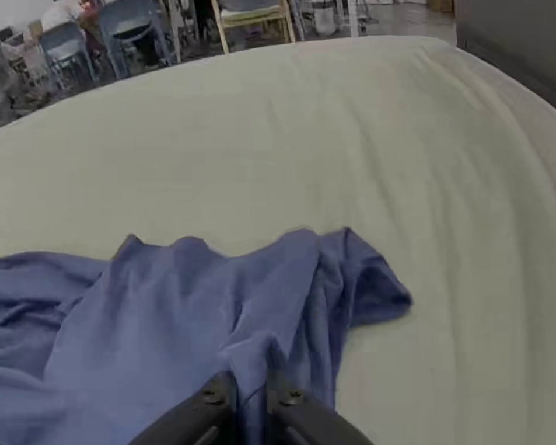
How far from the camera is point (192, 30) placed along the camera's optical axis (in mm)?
3444

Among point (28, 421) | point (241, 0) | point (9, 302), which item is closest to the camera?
point (28, 421)

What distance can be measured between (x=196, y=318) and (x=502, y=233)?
0.275 metres

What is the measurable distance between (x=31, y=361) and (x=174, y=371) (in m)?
0.108

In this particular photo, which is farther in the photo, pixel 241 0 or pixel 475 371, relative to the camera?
pixel 241 0

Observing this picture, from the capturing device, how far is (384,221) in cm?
30.1

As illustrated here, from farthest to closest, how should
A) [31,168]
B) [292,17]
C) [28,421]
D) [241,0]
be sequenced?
[292,17]
[241,0]
[31,168]
[28,421]

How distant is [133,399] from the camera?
5.67 inches

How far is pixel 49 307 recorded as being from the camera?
224mm

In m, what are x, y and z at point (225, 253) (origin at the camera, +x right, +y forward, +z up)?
(-0.047, 0.298, -0.028)

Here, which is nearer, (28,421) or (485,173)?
(28,421)

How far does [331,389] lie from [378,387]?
0.115 feet

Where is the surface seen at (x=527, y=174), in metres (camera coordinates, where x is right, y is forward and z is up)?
(0.296, 0.322, 0.060)

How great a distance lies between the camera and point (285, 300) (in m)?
0.167

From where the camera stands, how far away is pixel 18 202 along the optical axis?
1.451 ft

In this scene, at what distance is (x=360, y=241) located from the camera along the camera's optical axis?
266mm

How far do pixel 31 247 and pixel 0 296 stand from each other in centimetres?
12.2

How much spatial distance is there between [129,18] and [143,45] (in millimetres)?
584

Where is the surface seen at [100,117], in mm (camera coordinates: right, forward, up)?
(-396, 656, 242)

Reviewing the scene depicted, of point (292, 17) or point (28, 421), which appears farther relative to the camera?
point (292, 17)

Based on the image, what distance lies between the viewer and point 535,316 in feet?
0.671

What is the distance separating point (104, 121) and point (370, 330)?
2.193 ft

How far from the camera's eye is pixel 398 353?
0.209 m
